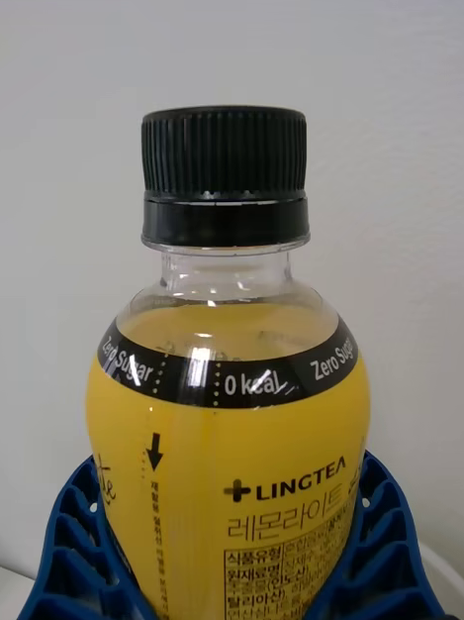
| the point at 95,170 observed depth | 23.6 cm |
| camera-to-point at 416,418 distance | 21.3 cm |
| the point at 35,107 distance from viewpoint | 24.0 cm |
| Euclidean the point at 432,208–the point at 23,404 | 38.3 cm |
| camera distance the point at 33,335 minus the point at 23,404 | -5.2 cm |
